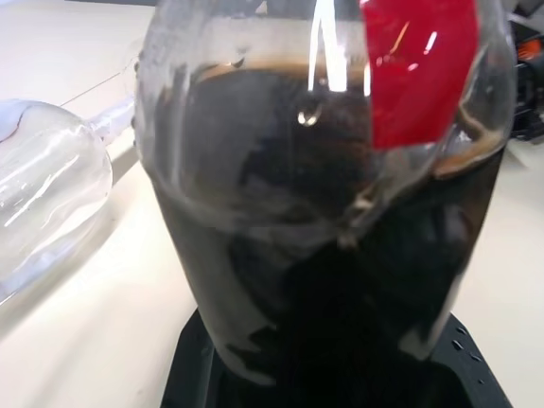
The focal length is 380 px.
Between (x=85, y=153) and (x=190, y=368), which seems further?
(x=85, y=153)

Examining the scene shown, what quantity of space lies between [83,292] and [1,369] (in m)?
0.04

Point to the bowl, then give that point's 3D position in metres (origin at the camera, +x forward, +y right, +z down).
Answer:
[29,194], at (0.148, -0.096, -0.004)

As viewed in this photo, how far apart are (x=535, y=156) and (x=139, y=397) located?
0.818ft

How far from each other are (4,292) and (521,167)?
27.0 cm

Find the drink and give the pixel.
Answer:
[324,259]

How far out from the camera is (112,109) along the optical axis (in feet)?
0.66

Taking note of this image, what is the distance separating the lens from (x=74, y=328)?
14.1 centimetres

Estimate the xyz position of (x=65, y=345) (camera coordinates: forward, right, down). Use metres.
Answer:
(0.135, -0.076, 0.052)

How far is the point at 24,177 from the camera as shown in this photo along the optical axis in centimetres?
14.6

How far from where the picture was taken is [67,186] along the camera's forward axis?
0.523ft

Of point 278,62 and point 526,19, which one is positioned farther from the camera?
point 526,19

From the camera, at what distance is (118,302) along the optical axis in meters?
0.15

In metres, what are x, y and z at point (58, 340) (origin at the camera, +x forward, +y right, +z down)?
(0.137, -0.080, 0.051)

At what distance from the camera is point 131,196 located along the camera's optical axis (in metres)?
0.20

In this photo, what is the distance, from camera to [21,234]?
0.483 feet

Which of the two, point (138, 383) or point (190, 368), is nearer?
point (190, 368)

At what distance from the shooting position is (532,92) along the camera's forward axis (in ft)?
0.68
